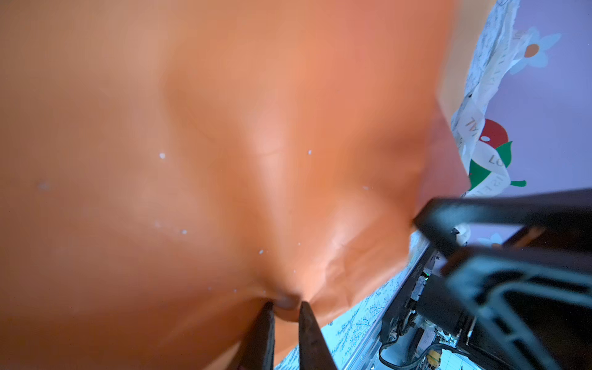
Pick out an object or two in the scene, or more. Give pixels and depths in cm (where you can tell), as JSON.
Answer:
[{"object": "white printed ribbon", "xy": [474, 105], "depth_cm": 25.1}, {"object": "orange paper", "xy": [256, 160]}]

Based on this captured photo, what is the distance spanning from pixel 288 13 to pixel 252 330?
0.09 metres

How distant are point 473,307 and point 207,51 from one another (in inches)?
4.06

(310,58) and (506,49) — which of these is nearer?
(310,58)

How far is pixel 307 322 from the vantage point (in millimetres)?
78

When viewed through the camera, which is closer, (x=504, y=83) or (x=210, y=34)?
(x=210, y=34)

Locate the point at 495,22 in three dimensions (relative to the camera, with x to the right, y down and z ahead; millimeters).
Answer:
(234, -180, 233)

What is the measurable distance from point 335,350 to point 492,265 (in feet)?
0.55

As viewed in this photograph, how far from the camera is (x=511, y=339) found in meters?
0.07

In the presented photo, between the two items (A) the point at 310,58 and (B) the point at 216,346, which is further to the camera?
(B) the point at 216,346

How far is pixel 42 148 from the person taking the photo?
3.7 centimetres

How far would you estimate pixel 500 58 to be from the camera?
10.74 inches

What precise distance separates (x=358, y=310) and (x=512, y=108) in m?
0.49

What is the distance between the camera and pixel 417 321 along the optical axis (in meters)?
0.33

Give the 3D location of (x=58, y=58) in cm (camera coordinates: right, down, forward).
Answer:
(-4.0, -2.2, 3.6)

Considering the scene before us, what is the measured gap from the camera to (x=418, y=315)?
32.0cm

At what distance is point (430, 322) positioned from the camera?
309mm

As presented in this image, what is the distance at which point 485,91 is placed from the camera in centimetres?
27.4
